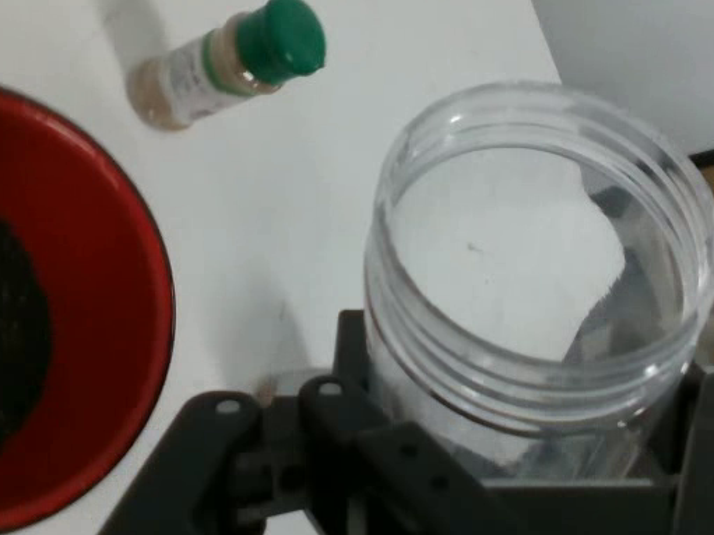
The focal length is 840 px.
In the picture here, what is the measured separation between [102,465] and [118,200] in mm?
102

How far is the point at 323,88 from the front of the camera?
1.766 ft

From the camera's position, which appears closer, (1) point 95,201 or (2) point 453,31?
(1) point 95,201

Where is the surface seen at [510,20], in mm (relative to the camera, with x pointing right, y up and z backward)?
(139, 224, -760)

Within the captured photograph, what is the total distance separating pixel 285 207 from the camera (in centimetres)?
49.2

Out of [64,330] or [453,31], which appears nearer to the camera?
[64,330]

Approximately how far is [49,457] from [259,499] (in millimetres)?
201

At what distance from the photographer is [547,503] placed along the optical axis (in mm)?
115

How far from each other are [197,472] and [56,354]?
0.247 meters

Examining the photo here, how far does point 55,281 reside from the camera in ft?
1.154

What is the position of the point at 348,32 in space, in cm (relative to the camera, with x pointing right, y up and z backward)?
(-0.6, 15.9, -57.0)

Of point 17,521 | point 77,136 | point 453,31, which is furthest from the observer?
point 453,31

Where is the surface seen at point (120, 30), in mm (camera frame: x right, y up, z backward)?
(-118, 119, -424)

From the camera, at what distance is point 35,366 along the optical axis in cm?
33.8

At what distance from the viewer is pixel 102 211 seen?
1.112ft

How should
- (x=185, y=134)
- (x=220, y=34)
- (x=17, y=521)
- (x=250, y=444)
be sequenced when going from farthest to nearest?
(x=185, y=134), (x=220, y=34), (x=17, y=521), (x=250, y=444)

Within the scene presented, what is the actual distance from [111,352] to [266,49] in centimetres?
14.3

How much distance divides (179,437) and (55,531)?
0.256m

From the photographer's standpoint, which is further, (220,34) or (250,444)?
(220,34)

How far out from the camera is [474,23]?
0.707 m

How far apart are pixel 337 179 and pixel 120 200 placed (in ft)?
0.707

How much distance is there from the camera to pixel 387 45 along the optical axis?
60.4cm

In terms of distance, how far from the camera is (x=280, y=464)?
138 mm
